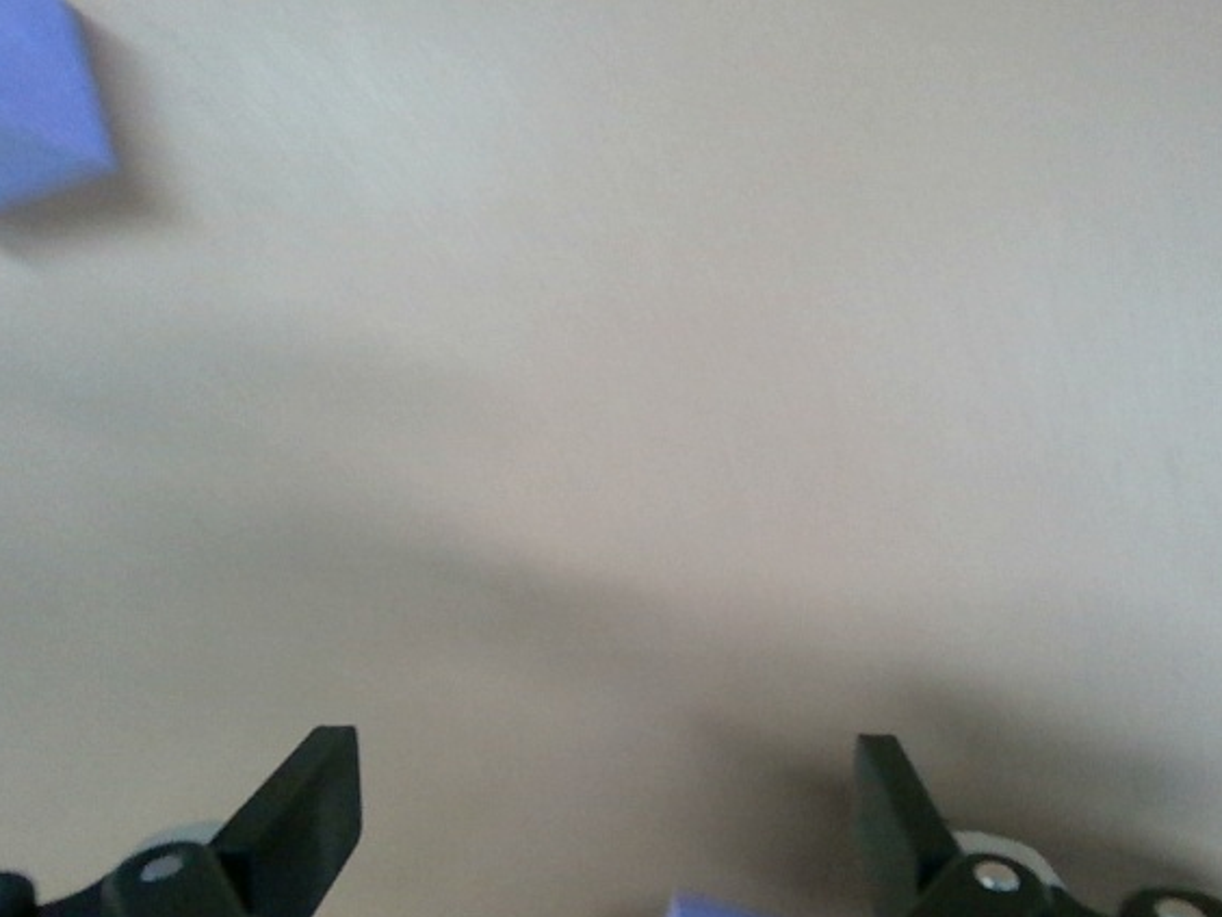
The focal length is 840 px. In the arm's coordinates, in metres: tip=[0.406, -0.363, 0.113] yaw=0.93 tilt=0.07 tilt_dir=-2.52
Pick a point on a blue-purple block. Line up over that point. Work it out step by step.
Blue-purple block: at (35, 139)
Spot straight below the gripper: (655, 616)
Gap right in the image ≈ -0.184 m
Gap up in the image ≈ 0.157 m
Image right, in the arm's axes = (cos(yaw), sin(yaw)) = (cos(0.93), sin(0.93)) = (0.598, 0.802)
Image up, in the arm's axes = (-sin(yaw), cos(yaw)) = (-0.802, 0.598)
Move = gap right · image right + gap up · image up = -0.184 · (0.598, 0.802) + 0.157 · (-0.802, 0.598) = (-0.236, -0.054) m
New position = tip + move = (0.406, -0.363) + (-0.236, -0.054) = (0.170, -0.417) m
Length of the move = √((-0.236)² + (-0.054)²) = 0.242 m
Lined up to begin with (within 0.02 m)? 0.242 ≥ 0.02, so no
